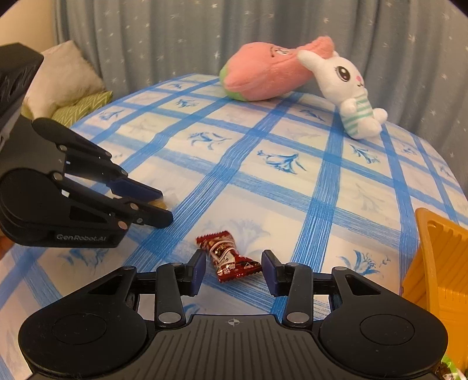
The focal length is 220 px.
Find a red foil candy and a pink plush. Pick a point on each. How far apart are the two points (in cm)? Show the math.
Red foil candy: pixel (231, 265), depth ≈ 14.6 cm
Pink plush: pixel (263, 70), depth ≈ 34.3 cm
Gap in the image plane ≈ 28.8 cm
Depth gap = 34.3 − 14.6 = 19.7 cm
Distance = √(gap in the image plane² + depth gap²) = √(28.8² + 19.7²) = 34.9 cm
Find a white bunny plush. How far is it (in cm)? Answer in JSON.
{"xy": [340, 82], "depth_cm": 28.5}
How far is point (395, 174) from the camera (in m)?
0.279
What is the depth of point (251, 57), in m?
0.349
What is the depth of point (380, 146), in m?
0.343
